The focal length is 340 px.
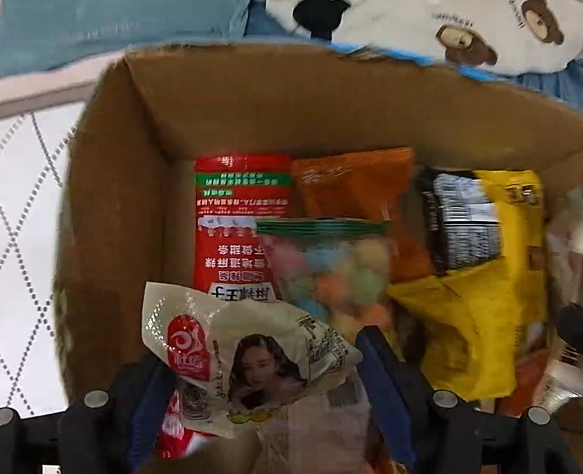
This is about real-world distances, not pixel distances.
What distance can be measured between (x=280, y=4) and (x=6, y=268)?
71.6 centimetres

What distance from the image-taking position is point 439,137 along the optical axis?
19.5 cm

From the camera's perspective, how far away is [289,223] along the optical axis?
0.573ft

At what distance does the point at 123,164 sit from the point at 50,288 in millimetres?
116

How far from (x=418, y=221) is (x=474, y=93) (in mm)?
99

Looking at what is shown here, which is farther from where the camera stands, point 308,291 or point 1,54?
point 1,54

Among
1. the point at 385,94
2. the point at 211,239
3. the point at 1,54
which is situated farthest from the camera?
the point at 1,54

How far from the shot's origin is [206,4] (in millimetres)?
612

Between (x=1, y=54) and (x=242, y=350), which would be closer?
(x=242, y=350)

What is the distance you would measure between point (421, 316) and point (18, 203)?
267 millimetres

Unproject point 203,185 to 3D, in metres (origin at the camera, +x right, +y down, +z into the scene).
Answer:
(-0.052, -0.031, 0.200)

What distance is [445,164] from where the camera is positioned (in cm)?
23.3

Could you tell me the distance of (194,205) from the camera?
201 millimetres

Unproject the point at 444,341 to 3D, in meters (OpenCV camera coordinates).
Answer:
(0.079, 0.053, 0.159)

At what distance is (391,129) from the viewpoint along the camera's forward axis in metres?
0.18

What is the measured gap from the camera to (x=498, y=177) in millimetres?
232

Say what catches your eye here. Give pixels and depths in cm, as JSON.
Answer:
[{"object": "white bear-print cushion", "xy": [459, 6], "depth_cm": 66.4}, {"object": "yellow bag", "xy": [477, 308], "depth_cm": 15.5}, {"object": "small crumpled packet", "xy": [258, 364], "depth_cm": 9.3}, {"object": "red pack", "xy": [237, 219], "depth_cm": 19.4}, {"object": "open cardboard box", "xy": [320, 101], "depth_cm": 15.6}, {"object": "orange pack", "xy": [353, 185], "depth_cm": 19.6}]

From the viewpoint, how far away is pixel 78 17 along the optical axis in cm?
56.5
